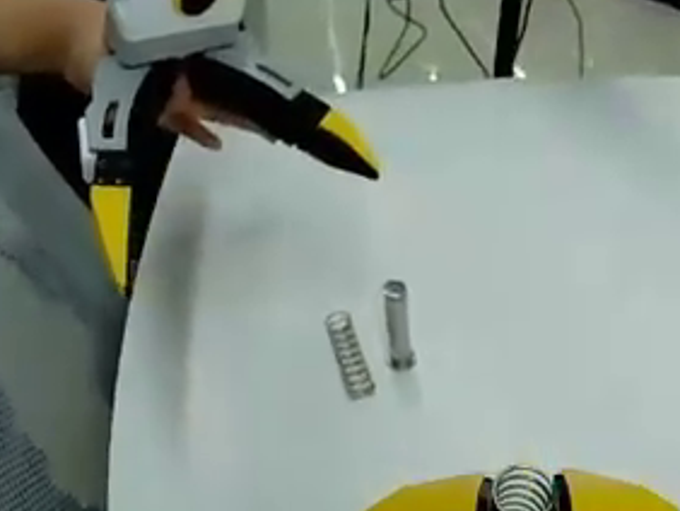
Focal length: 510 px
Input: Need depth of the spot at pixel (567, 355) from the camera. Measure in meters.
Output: Approximately 0.264 meters
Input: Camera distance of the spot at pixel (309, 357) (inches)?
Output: Approximately 11.4 inches
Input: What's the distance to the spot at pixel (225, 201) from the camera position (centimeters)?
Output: Approximately 41.8 centimeters
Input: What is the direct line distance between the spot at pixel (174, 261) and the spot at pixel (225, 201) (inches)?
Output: Approximately 2.9 inches
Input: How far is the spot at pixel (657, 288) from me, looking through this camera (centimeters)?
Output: Approximately 29.1 centimeters
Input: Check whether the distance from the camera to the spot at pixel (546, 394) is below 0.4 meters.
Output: Yes
